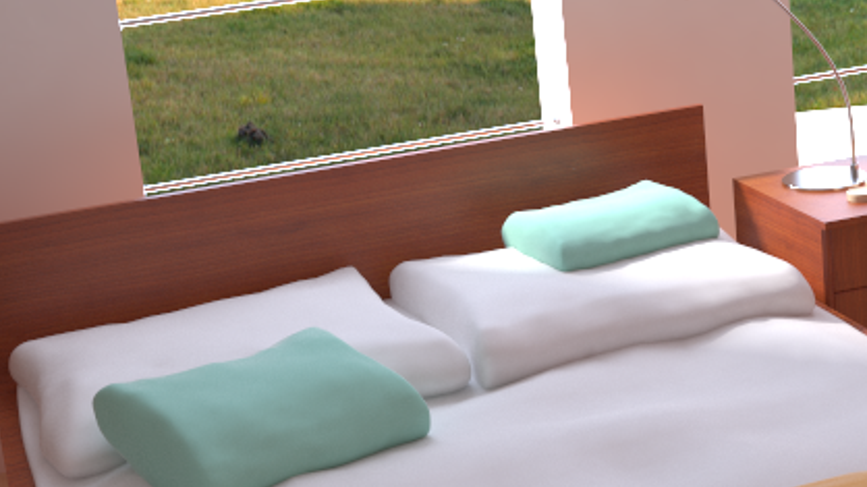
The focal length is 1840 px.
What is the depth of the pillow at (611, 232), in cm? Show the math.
Opposite edges: (508, 247), (700, 202)
Physical span ≈ 36.0 cm
Apparent span = √((700 - 508)² + (247 - 202)²) = 197 px
Distance from the camera = focal length × physical span / apparent span = 1840 × 36.0 / 197 = 336.2 cm
